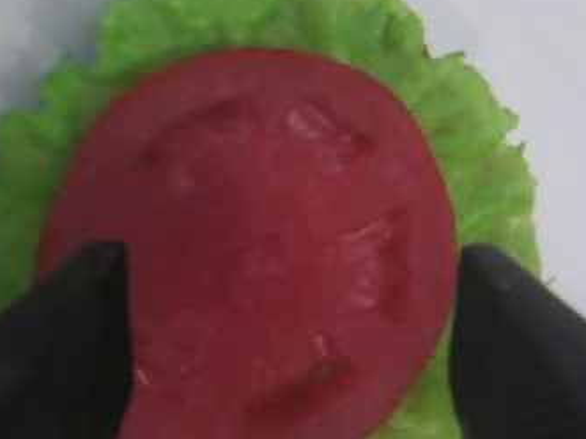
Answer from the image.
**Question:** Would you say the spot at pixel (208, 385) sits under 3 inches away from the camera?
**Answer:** no

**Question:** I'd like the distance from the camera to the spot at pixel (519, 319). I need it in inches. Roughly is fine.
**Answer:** About 4 inches from the camera.

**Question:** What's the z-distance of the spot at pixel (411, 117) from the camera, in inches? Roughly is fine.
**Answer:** Maybe 7 inches.

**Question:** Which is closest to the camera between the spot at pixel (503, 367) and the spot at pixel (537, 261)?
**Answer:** Going with the spot at pixel (503, 367).

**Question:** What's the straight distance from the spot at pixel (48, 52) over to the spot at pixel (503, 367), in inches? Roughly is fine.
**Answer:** My estimate is 5 inches.

